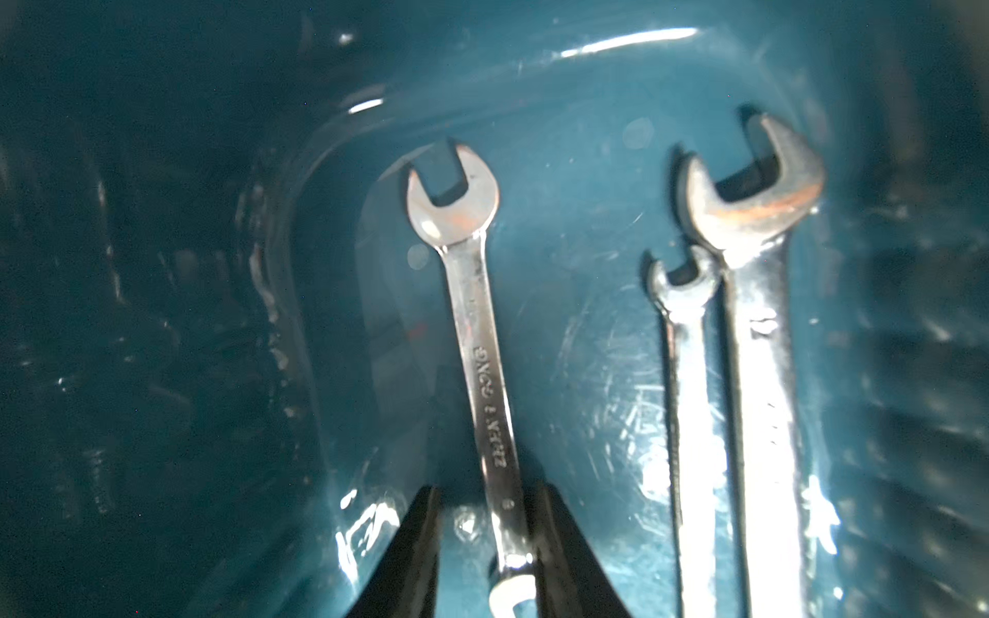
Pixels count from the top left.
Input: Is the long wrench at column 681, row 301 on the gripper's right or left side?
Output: Right, as far as I can tell.
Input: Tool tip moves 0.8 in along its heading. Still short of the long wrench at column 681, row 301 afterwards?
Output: No.
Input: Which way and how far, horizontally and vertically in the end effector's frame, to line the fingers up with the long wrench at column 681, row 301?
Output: It's 1.7 in to the right and 2.1 in up.
